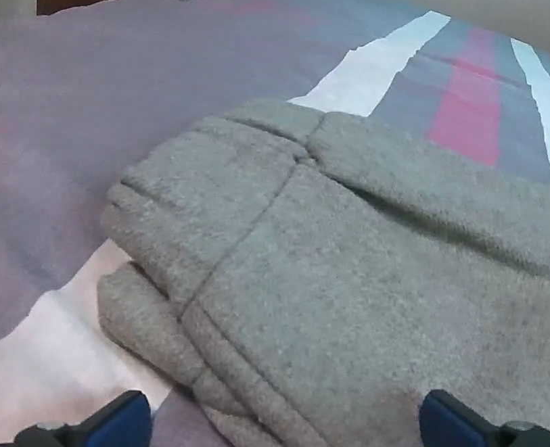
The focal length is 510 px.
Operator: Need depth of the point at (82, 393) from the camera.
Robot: ~13.2 cm
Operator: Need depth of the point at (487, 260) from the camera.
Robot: ~18.3 cm
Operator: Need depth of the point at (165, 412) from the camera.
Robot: ~13.3 cm
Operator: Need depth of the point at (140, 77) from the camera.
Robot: ~34.7 cm
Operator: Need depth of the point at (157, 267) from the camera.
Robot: ~15.0 cm
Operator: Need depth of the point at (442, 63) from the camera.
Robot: ~56.8 cm
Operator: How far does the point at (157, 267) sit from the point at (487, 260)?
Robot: ~12.2 cm
